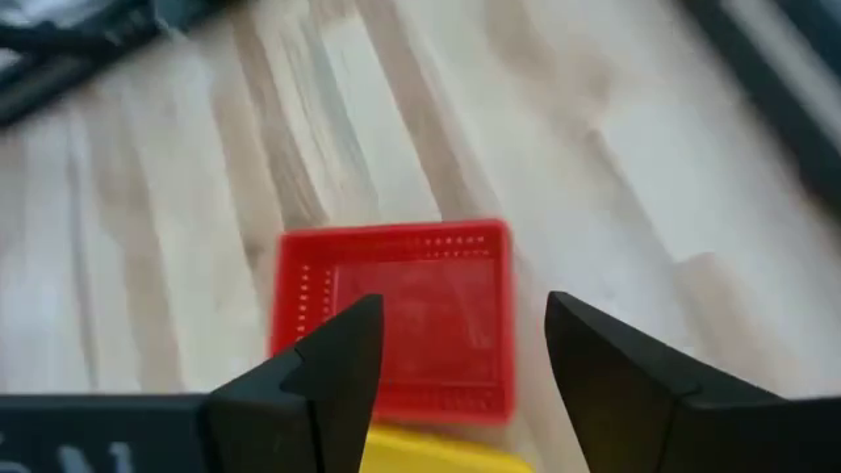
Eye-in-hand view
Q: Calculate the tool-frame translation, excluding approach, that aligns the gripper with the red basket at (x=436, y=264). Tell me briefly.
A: Shift 0.1cm right and 6.6cm down.
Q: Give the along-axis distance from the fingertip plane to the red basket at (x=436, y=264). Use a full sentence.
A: The red basket at (x=436, y=264) lies ahead of the gripper tips, along the gripper axis, by 17.7cm.
